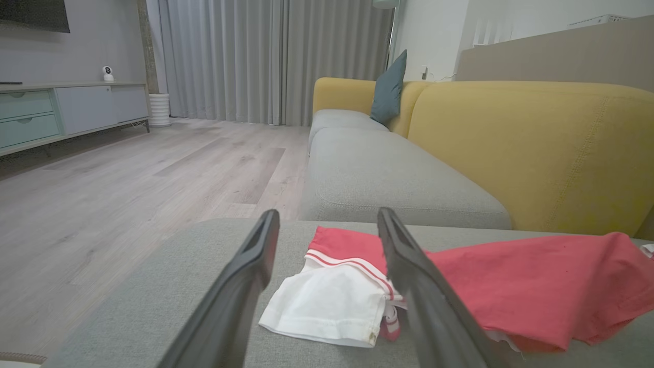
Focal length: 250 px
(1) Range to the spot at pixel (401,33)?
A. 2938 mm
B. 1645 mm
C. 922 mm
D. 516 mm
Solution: A
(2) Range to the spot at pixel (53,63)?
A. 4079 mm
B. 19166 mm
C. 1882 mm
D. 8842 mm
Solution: C
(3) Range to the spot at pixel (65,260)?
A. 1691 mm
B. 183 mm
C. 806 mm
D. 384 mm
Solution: C
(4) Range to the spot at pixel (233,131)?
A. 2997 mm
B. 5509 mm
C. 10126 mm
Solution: A
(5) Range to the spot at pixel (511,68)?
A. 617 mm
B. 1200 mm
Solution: B
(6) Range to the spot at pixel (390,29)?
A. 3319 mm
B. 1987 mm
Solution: A
